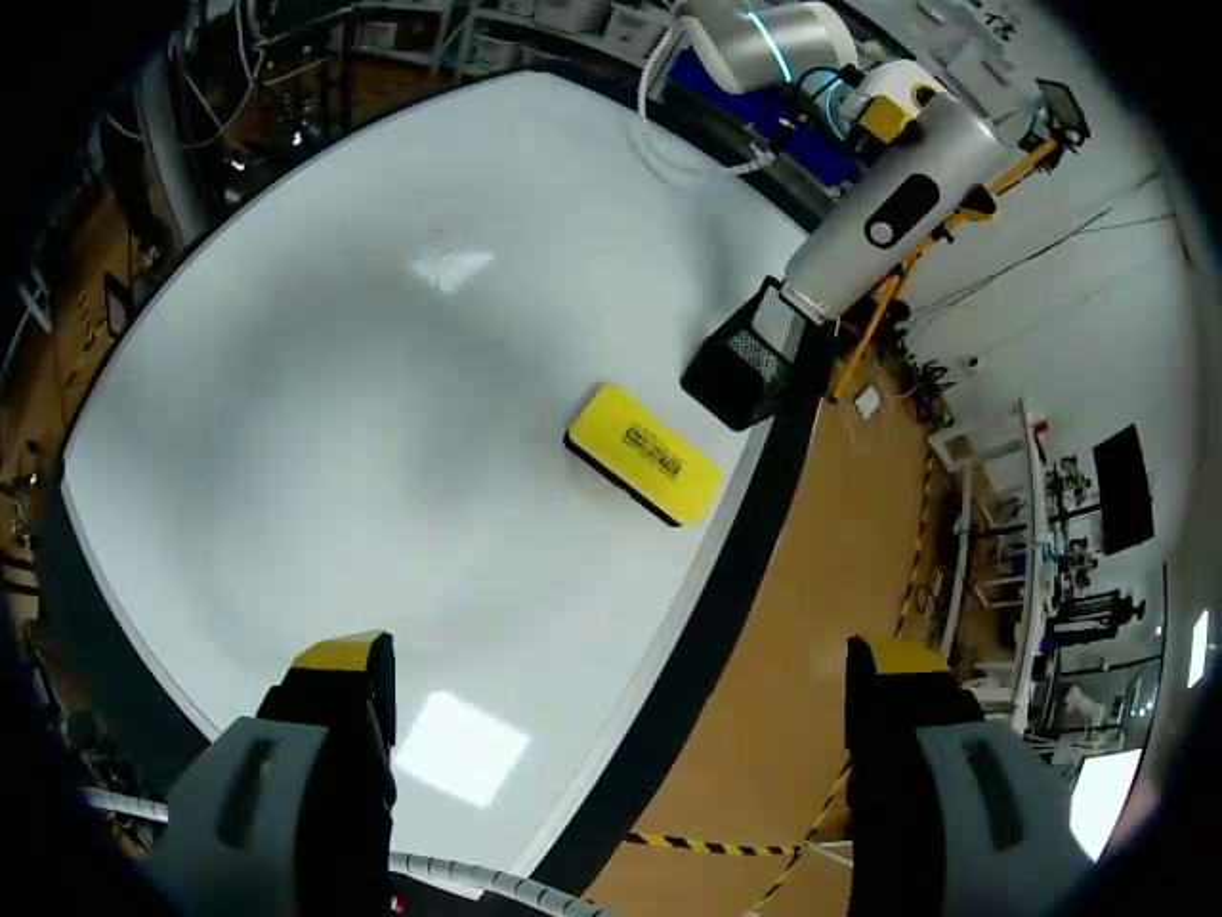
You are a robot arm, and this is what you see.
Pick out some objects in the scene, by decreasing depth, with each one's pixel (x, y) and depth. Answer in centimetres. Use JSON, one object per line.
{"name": "yellow whiteboard eraser", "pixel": [613, 434], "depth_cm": 26.9}
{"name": "white desk", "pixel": [346, 411], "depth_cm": 22.7}

